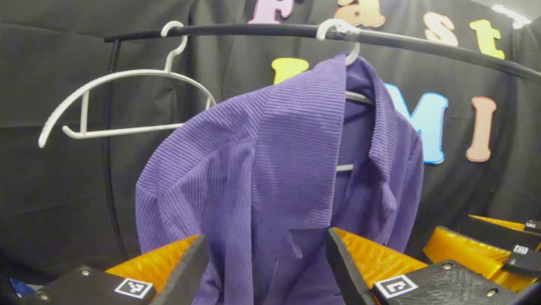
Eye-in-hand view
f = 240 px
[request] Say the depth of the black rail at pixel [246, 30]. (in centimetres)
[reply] 28.4 centimetres.
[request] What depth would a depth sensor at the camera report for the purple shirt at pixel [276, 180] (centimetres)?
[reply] 23.5 centimetres.
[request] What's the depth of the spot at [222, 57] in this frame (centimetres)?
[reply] 102.8 centimetres.
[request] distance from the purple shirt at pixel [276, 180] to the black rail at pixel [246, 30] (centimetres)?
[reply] 23.0 centimetres.
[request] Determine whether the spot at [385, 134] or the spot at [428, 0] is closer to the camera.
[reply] The spot at [385, 134].
